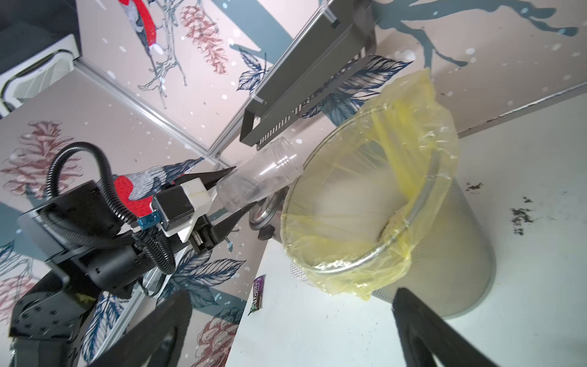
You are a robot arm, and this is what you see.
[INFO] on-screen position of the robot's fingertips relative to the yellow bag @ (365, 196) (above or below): below
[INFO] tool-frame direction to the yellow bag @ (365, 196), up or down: down
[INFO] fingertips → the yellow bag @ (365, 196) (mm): 404
